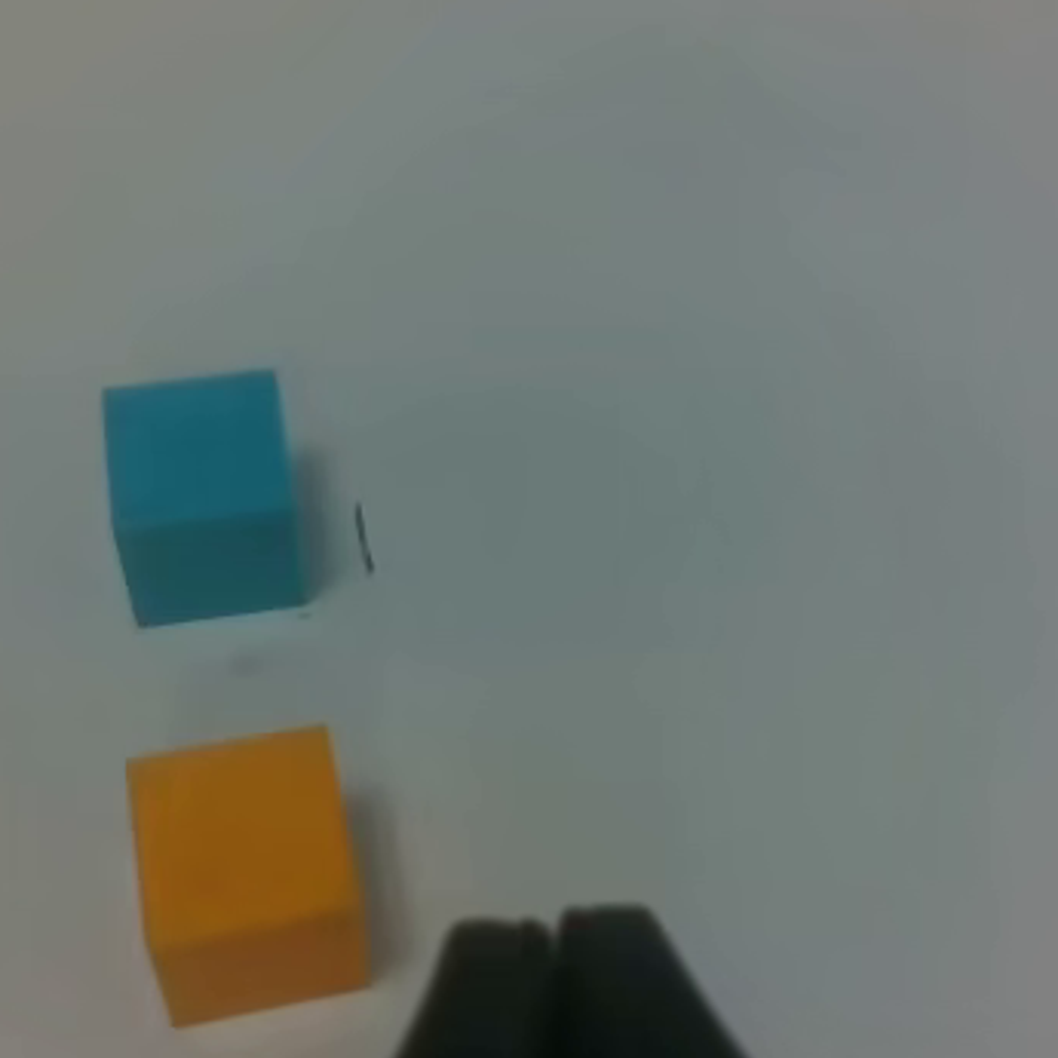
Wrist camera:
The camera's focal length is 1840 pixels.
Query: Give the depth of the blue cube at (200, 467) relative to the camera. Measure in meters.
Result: 0.408
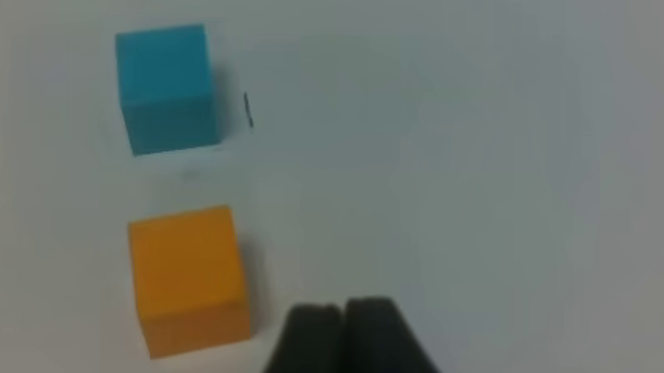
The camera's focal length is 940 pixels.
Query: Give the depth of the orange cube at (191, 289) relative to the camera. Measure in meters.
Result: 0.347
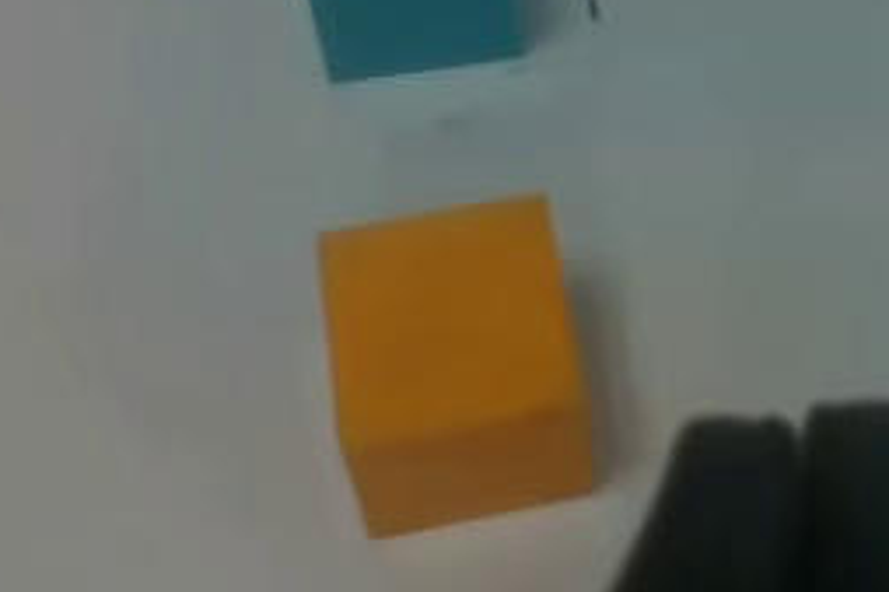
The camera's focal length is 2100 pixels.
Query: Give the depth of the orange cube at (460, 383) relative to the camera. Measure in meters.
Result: 0.347
